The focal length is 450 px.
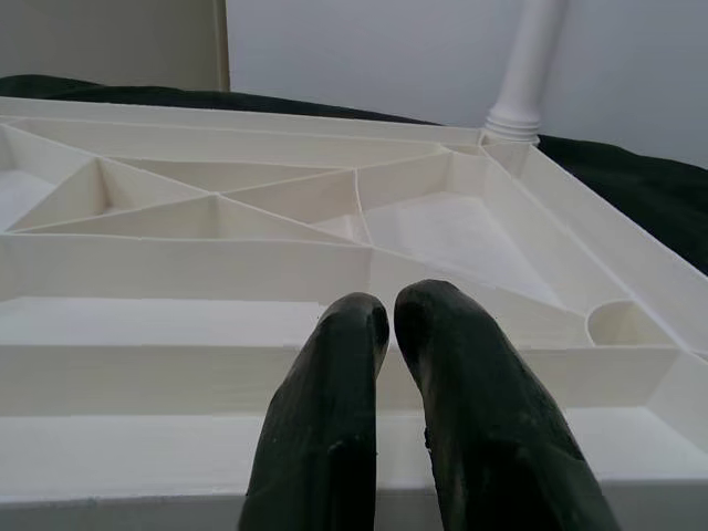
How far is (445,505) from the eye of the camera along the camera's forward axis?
6.6 cm

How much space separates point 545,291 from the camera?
0.211 m

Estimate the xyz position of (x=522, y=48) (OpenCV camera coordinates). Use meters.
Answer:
(0.128, -0.159, 0.337)

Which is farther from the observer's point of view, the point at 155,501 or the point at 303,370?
the point at 155,501

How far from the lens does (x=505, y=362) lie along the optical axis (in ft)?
0.225

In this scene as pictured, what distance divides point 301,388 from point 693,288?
0.164 meters

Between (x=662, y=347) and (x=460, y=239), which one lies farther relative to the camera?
(x=460, y=239)

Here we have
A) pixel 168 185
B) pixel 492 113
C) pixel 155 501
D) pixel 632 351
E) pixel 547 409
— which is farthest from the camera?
pixel 492 113

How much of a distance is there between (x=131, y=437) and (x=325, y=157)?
0.217 m

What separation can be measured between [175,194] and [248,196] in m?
0.038

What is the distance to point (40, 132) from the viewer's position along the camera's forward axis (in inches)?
10.99

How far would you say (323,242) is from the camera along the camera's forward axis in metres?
0.178

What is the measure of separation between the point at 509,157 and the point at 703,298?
175mm

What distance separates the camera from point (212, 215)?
20.6cm

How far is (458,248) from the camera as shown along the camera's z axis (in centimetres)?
24.5

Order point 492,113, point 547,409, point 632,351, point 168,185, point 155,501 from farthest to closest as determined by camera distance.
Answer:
point 492,113
point 168,185
point 632,351
point 155,501
point 547,409

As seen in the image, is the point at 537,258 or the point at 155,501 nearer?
the point at 155,501

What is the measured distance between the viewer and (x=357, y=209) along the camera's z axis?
258 mm

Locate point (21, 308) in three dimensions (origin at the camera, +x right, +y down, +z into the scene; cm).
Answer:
(-12.2, 1.8, 16.5)

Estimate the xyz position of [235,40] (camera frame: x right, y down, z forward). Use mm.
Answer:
(-135, -251, 514)

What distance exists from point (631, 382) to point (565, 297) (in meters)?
0.059

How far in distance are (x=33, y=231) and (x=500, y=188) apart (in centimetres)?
24.7

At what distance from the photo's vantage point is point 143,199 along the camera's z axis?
230 mm
